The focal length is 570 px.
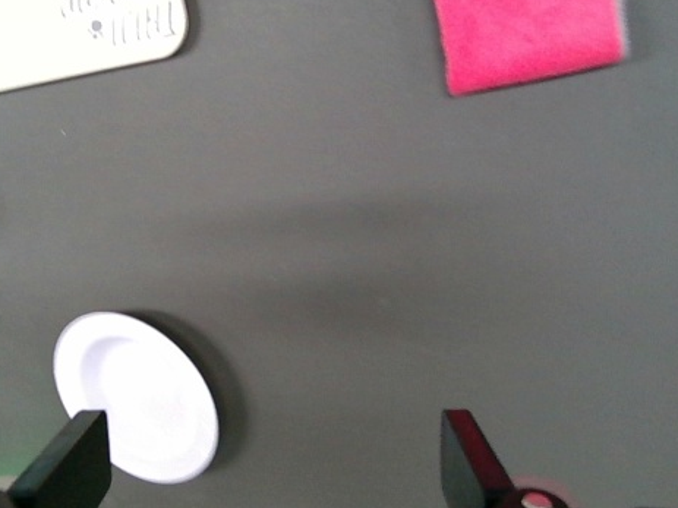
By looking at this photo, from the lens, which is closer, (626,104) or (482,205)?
(626,104)

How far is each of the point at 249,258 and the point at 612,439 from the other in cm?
36.3

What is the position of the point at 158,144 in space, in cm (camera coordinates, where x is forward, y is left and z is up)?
(54.6, 17.8, 10.9)

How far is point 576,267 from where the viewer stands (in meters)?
0.47

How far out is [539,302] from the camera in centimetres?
48.6

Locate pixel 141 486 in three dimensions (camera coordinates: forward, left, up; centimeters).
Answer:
(73.6, 25.9, -30.4)

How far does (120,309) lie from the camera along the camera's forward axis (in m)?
0.64

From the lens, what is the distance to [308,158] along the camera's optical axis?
50.3 cm

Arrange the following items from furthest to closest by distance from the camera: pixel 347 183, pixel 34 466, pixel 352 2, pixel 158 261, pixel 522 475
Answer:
pixel 158 261
pixel 522 475
pixel 347 183
pixel 352 2
pixel 34 466

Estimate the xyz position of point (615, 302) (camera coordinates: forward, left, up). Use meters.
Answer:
(0.467, -0.220, -0.038)

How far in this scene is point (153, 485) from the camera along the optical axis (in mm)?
727

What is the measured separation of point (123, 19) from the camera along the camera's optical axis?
1.666 feet

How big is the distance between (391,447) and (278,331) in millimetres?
163

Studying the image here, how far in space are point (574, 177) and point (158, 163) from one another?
0.38m

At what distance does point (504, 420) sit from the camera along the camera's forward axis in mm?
534

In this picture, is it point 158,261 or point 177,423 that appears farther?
point 177,423

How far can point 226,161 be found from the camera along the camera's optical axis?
529 millimetres

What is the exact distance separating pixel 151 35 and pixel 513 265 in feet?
1.25

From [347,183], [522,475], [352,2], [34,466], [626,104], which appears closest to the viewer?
[34,466]

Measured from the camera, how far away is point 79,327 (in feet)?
2.04

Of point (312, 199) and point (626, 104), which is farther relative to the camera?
point (312, 199)

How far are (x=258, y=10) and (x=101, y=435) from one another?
1.355 feet

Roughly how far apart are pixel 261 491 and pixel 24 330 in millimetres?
362
